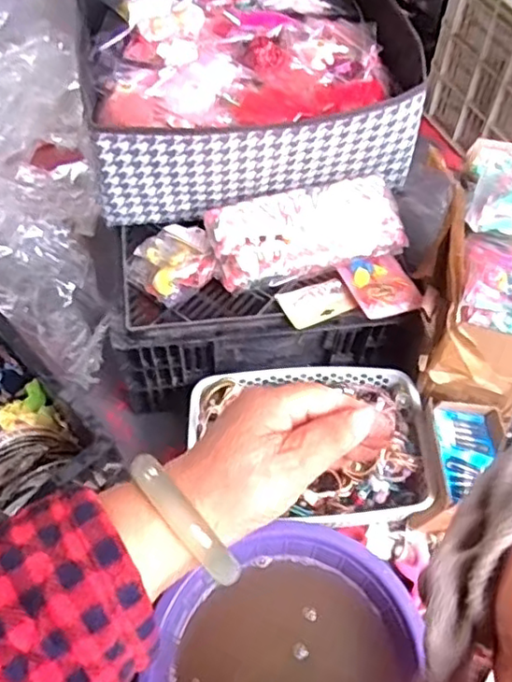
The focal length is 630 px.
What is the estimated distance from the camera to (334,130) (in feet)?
2.343

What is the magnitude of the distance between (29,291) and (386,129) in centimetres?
57.4

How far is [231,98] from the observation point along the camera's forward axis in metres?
0.742

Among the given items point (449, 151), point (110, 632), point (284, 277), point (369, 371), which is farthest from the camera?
point (449, 151)

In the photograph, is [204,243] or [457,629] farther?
[204,243]

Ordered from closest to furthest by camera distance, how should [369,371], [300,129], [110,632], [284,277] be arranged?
[110,632] < [300,129] < [284,277] < [369,371]

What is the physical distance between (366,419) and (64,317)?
2.280ft

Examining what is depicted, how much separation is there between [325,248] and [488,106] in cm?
58.9

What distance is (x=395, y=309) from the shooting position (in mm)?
754

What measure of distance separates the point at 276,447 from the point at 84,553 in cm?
9.5

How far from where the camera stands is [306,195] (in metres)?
0.775

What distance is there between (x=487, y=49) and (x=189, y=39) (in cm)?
56.5

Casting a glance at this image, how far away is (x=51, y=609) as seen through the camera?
0.854 feet

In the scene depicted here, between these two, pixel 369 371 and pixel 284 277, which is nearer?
pixel 284 277

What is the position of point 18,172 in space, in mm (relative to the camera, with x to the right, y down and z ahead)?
(-388, -276, 1043)

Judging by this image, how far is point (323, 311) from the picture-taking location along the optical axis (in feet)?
2.532

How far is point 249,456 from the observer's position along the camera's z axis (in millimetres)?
289

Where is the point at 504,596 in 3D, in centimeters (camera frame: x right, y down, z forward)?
(10.9, 11.2, 27.2)

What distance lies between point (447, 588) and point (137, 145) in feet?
1.857

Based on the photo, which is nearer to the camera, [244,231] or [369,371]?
[244,231]

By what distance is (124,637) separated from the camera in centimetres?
27.3

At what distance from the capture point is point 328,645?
0.988 meters

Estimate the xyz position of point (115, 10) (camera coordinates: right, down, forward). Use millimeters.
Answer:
(-187, -441, 848)
